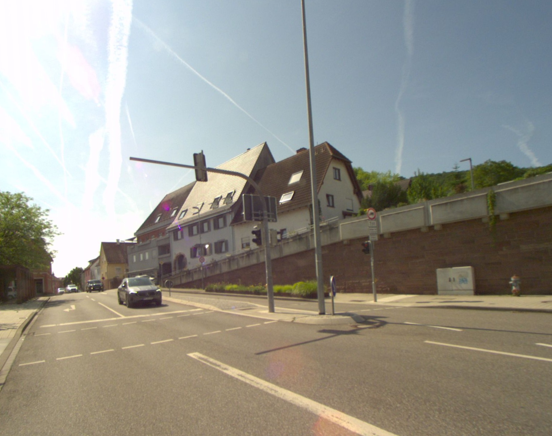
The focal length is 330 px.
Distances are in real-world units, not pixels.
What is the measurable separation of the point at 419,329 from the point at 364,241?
12.5 meters

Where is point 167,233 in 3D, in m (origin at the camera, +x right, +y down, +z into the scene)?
(-16.69, 2.17, 48.56)

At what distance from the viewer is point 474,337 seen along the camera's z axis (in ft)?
24.9

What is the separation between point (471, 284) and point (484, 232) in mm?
2412

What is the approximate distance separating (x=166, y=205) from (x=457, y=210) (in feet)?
148

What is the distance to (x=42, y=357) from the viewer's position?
6.28 metres

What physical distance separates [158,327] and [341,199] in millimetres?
25788

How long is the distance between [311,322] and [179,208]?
4202cm

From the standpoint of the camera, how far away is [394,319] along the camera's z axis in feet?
35.6

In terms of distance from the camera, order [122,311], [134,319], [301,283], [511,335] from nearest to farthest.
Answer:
[511,335] < [134,319] < [122,311] < [301,283]

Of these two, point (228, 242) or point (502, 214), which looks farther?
point (228, 242)

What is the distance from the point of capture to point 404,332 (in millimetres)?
8246

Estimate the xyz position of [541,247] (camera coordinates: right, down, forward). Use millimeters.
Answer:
(10519, 1416, 15710)

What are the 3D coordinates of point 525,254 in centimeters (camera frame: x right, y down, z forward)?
(1020, 171, 1605)

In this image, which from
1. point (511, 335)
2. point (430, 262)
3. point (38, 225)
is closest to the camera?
point (511, 335)

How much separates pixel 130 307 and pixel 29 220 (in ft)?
60.3

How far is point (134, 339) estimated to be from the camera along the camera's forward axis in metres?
8.12

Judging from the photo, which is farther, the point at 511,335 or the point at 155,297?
the point at 155,297

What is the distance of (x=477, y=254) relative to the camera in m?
17.1

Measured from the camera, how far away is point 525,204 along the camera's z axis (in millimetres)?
15972

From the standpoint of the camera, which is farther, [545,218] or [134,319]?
[545,218]

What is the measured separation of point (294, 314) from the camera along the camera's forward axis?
12.1 metres

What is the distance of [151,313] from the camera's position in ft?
45.6
